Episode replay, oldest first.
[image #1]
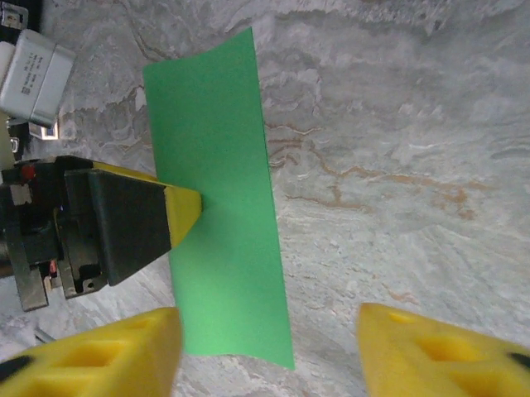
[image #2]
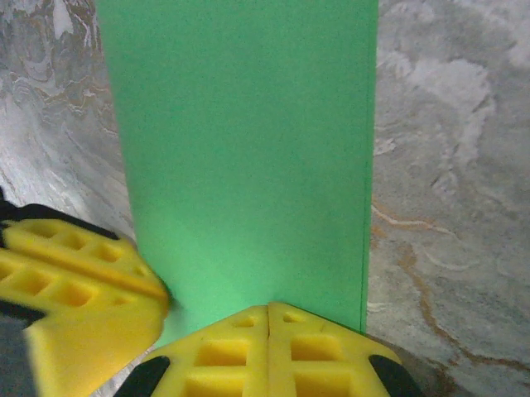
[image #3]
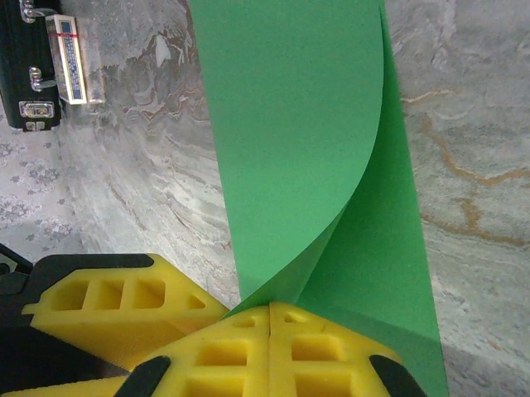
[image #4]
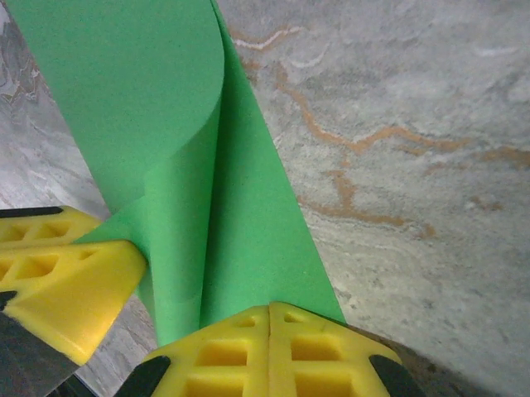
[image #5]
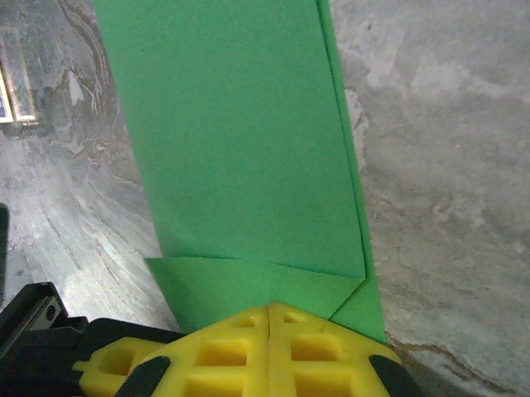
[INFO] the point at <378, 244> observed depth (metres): 0.065
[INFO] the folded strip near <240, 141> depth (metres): 0.087
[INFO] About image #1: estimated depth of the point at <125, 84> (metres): 0.279
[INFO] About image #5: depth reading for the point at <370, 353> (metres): 0.064
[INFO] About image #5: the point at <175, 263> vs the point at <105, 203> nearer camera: point at <175, 263>
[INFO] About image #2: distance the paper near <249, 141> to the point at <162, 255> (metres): 0.067
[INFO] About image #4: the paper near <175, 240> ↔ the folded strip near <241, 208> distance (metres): 0.020
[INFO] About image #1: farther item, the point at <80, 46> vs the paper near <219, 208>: point at <80, 46>
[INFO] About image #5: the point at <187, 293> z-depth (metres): 0.133
